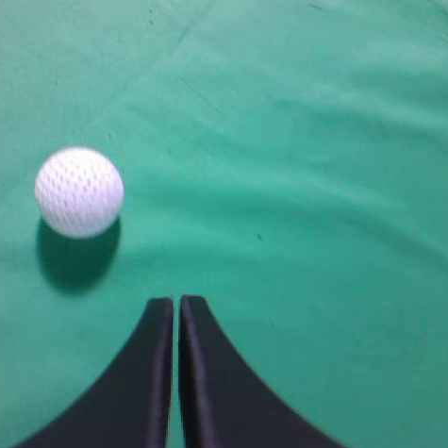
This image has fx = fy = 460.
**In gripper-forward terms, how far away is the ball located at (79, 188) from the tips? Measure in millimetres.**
About 84 millimeters

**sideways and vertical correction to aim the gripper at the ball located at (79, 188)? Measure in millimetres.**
Left 41 millimeters, up 12 millimeters

